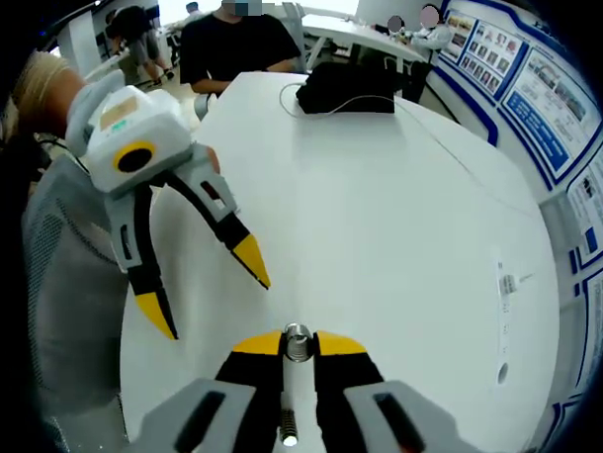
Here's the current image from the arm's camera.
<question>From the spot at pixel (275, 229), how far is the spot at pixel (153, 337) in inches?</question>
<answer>Roughly 7.7 in.</answer>
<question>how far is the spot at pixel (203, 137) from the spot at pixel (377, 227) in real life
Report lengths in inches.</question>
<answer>The distance is about 12.2 in.</answer>
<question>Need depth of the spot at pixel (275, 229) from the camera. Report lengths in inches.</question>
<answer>That's 9.5 in.</answer>
